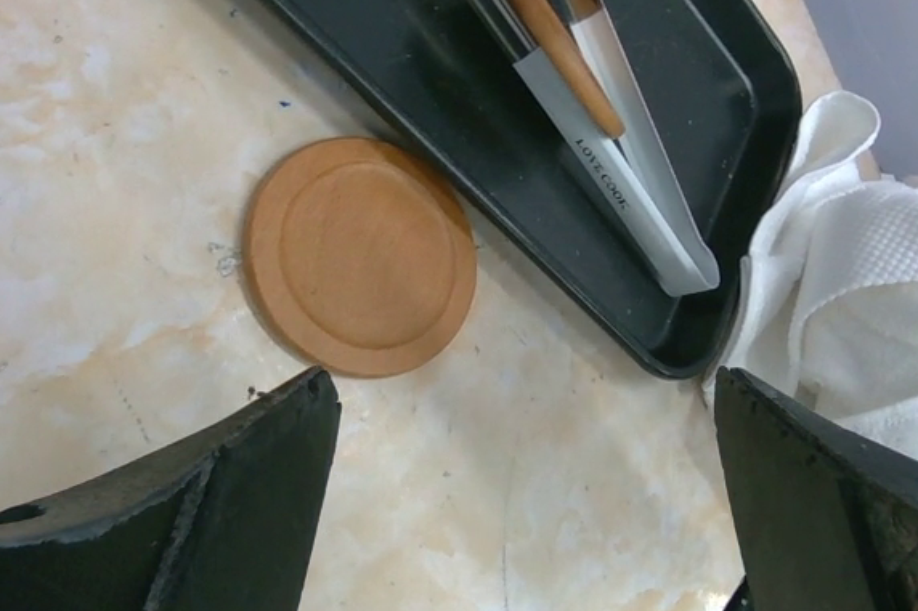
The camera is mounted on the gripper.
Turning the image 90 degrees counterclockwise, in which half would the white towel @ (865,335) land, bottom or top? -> Top.
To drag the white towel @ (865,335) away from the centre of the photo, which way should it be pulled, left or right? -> Right.
